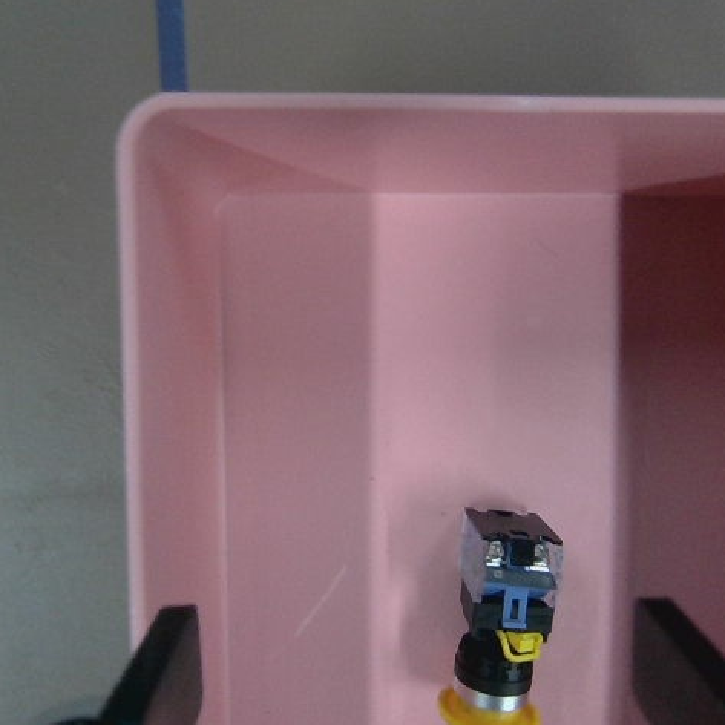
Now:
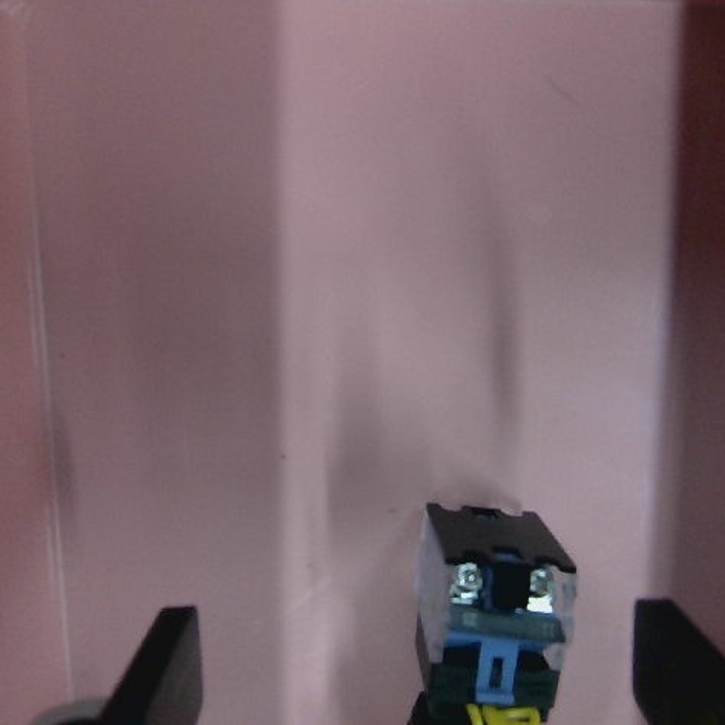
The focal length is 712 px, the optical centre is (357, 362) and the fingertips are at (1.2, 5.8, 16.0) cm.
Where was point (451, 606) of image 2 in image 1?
[486, 567]
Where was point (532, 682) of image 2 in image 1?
[537, 615]
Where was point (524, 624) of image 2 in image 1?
[531, 577]
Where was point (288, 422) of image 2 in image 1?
[377, 456]
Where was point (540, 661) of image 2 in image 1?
[541, 602]
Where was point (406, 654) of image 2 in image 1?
[453, 610]
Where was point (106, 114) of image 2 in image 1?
[268, 268]
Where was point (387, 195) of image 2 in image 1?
[440, 313]
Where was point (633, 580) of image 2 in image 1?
[602, 557]
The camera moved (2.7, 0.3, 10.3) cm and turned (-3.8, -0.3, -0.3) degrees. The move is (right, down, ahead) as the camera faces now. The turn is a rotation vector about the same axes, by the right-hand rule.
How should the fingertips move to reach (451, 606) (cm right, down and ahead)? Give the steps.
Match in image 1: (486, 567)
Lens distortion: small
Without the rotation = (486, 567) rotated by (3.8, 0.3, 0.3) degrees = (487, 518)
Parallax in y = 518 − 606 = -88 px
Pixels from centre = 518 − 362 = 156 px
Depth = (focal length × move down − pixels from centre × move ahead) ÷ parallax = (712 × 0.3 − 156 × 10.3) ÷ (-88) = (213.6 − 1606.8) ÷ (-88) = -1393.2 ÷ (-88) = 15.8 cm
Right of the camera = (x − centre x) × depth ÷ focal length = (451 − 357) × 15.8 ÷ 712 = 2.1 cm
Down from the camera = (y − centre y) × depth ÷ focal length = (606 − 362) × 15.8 ÷ 712 = 5.4 cm
Offset = (right, down, depth) − fingertips = (2.1, 5.4, 15.8) − (1.2, 5.8, 16.0) = (0.9, -0.4, -0.2) cm
Is that point where the fingertips would close? yes
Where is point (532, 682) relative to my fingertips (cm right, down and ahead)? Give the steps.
Match in image 1: (537, 615)
Lens distortion: small
Without the rotation = (537, 615) rotated by (3.8, 0.3, 0.3) degrees = (536, 564)
Parallax in y = 564 − 682 = -118 px
Pixels from centre = 564 − 362 = 202 px
Depth = (focal length × move down − pixels from centre × move ahead) ÷ parallax = (712 × 0.3 − 202 × 10.3) ÷ (-118) = (213.6 − 2080.6) ÷ (-118) = -1867 ÷ (-118) = 15.8 cm
Right of the camera = (x − centre x) × depth ÷ focal length = (532 − 357) × 15.8 ÷ 712 = 3.9 cm
Down from the camera = (y − centre y) × depth ÷ focal length = (682 − 362) × 15.8 ÷ 712 = 7.1 cm
Offset = (right, down, depth) − fingertips = (3.9, 7.1, 15.8) − (1.2, 5.8, 16.0) = (2.7, 1.3, -0.2) cm
Is that point where the fingertips would close? maybe
